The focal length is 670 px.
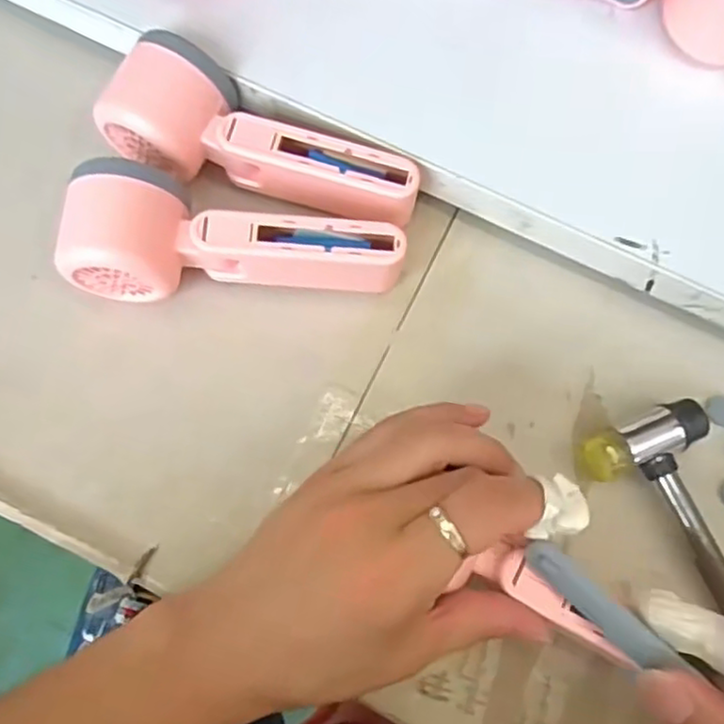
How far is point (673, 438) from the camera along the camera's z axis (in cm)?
31.7

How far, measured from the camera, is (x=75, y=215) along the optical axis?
1.035 ft

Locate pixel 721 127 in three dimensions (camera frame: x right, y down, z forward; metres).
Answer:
(0.192, -0.125, 0.362)

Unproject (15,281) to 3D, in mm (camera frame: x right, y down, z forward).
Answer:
(-187, -43, 363)

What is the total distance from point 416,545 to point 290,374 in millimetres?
144

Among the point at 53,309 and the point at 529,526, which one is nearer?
the point at 529,526

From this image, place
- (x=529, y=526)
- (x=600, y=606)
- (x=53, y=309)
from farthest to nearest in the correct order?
(x=53, y=309), (x=600, y=606), (x=529, y=526)

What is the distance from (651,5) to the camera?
1.193 ft

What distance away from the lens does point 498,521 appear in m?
0.23

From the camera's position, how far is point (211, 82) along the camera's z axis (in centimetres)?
34.6

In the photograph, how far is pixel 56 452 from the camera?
13.16 inches

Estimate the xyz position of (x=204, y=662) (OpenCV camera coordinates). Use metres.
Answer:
(-0.060, 0.114, 0.250)

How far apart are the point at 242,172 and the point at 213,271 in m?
0.06

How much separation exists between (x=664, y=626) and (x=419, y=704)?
0.12 metres

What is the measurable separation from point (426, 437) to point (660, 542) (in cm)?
13.5

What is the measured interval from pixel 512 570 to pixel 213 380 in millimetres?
175

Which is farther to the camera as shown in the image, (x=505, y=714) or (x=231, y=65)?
(x=231, y=65)

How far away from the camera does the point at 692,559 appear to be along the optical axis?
1.016 ft

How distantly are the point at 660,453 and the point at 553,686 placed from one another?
120 mm

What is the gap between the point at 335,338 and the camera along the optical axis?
356mm

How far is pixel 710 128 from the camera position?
1.195ft

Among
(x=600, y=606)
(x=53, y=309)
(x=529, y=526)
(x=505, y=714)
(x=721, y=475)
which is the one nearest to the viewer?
(x=529, y=526)
